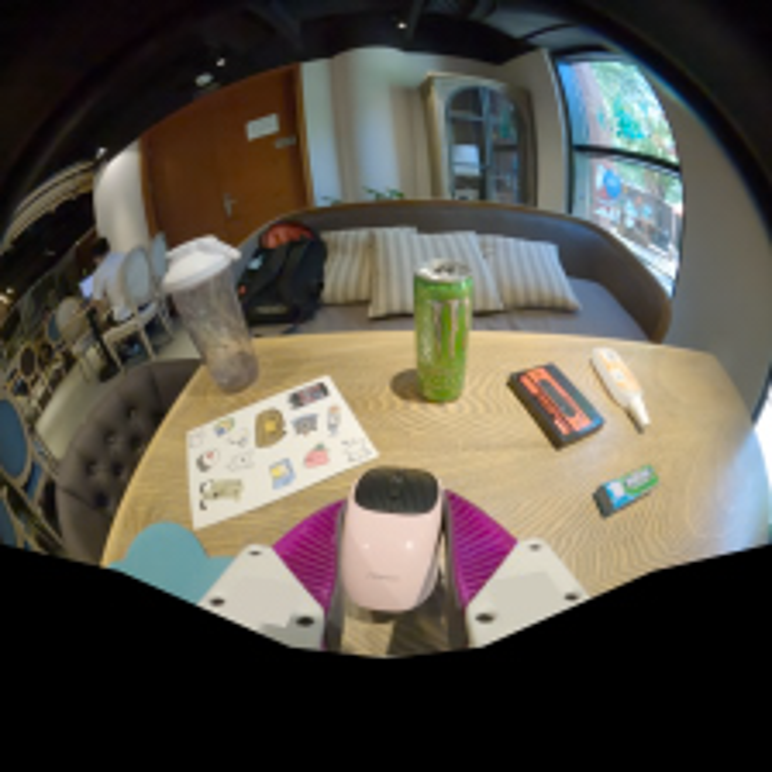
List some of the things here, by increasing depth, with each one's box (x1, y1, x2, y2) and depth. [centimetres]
- teal mat: [107, 520, 231, 603], 20.4 cm
- green beverage can: [414, 262, 472, 403], 26.1 cm
- clear plastic cup: [162, 248, 258, 393], 28.3 cm
- sticker sheet: [186, 376, 379, 531], 31.8 cm
- white glue bottle: [589, 348, 651, 431], 34.8 cm
- gray sofa: [234, 200, 672, 341], 96.6 cm
- striped pillow: [479, 234, 579, 310], 96.8 cm
- striped pillow: [369, 231, 503, 317], 103.8 cm
- black backpack: [238, 221, 327, 327], 105.2 cm
- striped pillow: [321, 227, 417, 303], 117.3 cm

